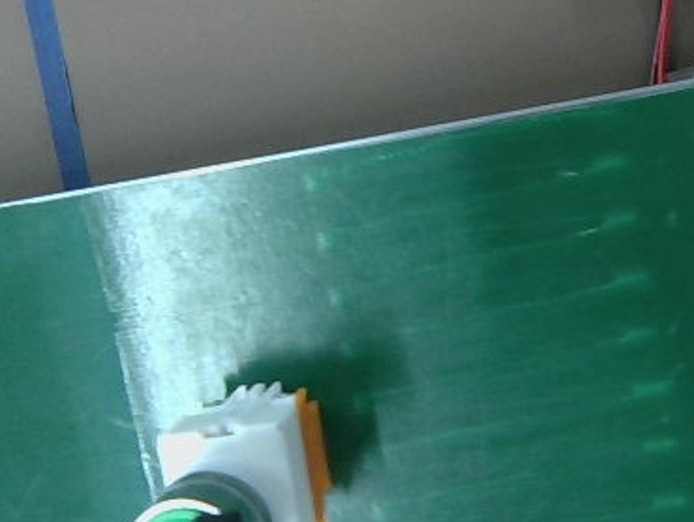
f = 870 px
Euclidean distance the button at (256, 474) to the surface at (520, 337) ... 7.4 cm.
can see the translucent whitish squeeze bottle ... No.
